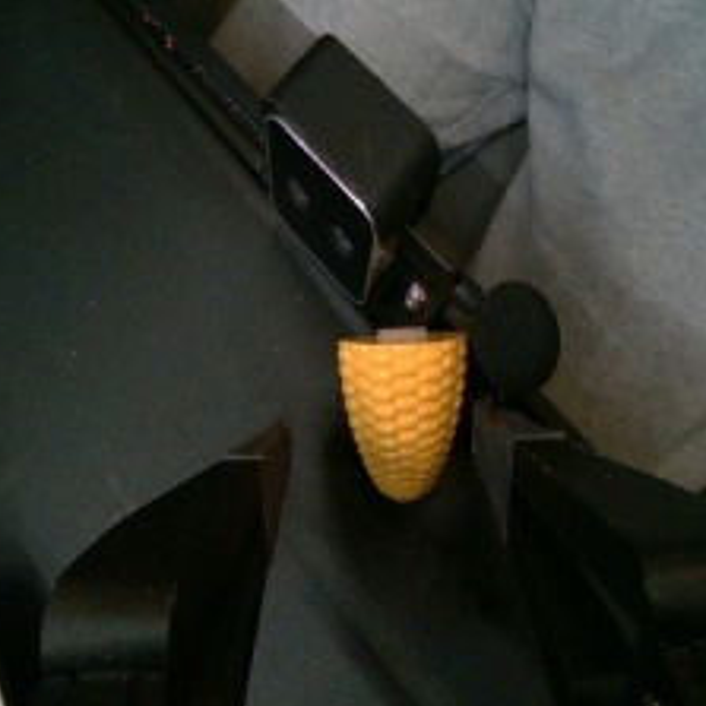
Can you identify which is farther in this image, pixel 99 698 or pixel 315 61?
pixel 315 61

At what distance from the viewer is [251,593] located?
4.52 inches

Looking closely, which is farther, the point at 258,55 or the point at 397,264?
the point at 258,55

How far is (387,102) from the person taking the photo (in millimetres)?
134

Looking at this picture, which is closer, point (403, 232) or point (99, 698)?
point (99, 698)

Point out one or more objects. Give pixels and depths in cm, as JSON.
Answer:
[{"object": "small yellow ridged toy corn", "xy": [403, 416], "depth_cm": 13.5}]

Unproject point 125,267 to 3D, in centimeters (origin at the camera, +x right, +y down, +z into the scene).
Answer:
(-8.7, -2.4, 18.5)

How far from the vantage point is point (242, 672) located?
0.345 feet

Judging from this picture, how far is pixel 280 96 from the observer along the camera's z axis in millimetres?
133

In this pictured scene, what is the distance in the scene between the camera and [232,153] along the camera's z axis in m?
0.187

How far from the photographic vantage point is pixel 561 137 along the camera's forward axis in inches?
13.08

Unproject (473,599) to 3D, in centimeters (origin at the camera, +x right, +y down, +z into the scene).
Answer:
(4.0, 6.1, 16.3)

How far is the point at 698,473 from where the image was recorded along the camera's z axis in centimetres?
31.6

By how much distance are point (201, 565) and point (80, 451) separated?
4.70 inches

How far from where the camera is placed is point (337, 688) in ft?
0.534

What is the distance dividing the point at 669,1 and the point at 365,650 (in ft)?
1.096

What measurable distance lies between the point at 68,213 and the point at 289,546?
129mm

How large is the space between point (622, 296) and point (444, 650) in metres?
0.211
